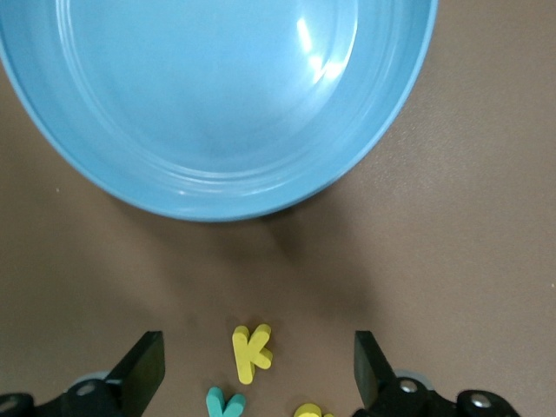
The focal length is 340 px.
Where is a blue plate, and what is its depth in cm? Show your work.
Pixel: (218, 104)
Edge pixels: (26, 110), (400, 110)
Size in pixels = 400 − 26 = 374 px
True size ≈ 17.2 cm
Depth = focal length × true size / size in pixels = 340 × 17.2 / 374 = 15.6 cm
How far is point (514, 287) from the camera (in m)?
0.18
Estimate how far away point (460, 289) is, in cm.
18.3
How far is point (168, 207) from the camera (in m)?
0.16
